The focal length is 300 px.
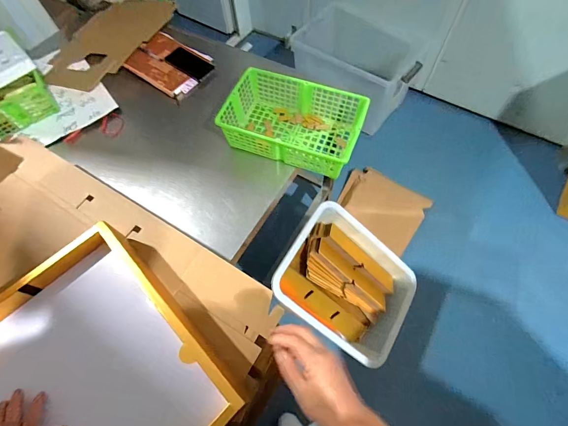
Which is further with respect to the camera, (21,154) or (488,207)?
(488,207)

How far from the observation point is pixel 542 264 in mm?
1372

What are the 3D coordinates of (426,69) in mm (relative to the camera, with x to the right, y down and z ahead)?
(738, -743, 1576)

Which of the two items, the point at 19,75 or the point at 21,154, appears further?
the point at 19,75

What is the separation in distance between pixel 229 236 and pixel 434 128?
1.466 meters

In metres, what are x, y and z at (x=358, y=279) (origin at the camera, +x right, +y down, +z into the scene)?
(0.284, 0.252, 1.159)

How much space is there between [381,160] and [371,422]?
5.003ft

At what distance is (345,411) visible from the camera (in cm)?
33.7

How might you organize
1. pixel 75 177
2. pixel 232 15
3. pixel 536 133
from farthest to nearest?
pixel 232 15, pixel 536 133, pixel 75 177

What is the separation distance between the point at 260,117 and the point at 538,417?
4.540ft

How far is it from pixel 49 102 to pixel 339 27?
147.6 cm

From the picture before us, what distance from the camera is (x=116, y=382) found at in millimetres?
511

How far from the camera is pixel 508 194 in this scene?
146.3cm

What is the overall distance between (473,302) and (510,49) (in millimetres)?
1106

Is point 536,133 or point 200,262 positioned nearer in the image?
point 200,262

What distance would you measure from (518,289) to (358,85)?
3.828ft

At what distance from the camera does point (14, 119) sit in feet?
2.736

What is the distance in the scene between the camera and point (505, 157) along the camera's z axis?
1.502m

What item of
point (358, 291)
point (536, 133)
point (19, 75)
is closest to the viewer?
point (19, 75)

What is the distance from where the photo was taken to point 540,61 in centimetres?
143.0

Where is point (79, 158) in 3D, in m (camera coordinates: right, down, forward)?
(-0.548, -0.146, 0.818)

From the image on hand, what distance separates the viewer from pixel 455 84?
5.101 ft

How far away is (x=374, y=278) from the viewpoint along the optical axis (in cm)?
116.3
